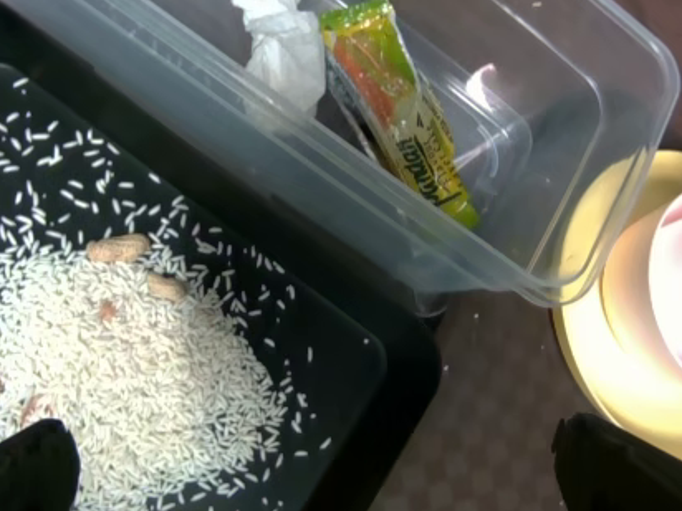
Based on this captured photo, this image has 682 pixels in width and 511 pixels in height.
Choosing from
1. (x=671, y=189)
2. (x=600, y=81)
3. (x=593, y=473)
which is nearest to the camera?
(x=593, y=473)

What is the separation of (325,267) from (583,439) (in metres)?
0.186

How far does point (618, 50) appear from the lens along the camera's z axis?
9.56 inches

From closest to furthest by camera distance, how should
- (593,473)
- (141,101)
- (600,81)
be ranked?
1. (593,473)
2. (141,101)
3. (600,81)

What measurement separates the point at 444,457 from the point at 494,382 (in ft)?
0.160

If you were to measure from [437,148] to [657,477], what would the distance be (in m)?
0.232

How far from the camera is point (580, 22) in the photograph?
0.243 meters

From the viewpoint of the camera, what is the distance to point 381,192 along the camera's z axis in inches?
7.44

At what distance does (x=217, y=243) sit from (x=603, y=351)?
22.5 centimetres

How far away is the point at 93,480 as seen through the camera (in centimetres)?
22.7

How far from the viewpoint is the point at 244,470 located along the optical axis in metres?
0.248

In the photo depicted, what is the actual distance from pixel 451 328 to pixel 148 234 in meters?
0.165

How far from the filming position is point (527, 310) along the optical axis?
313 millimetres

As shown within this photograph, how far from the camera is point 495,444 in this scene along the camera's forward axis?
290 mm

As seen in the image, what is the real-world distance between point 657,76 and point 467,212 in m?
0.102

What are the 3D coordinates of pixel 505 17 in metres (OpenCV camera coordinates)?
(0.078, -0.114, 0.260)

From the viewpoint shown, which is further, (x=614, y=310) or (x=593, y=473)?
(x=614, y=310)

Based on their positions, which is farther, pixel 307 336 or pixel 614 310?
pixel 614 310

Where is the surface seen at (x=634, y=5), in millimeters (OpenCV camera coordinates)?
(207, -177, 390)

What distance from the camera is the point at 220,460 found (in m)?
0.245

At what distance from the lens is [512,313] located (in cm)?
31.0

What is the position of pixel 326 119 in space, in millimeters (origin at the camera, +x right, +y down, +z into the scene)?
(-8, -70, 280)

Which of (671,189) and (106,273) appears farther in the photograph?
(671,189)
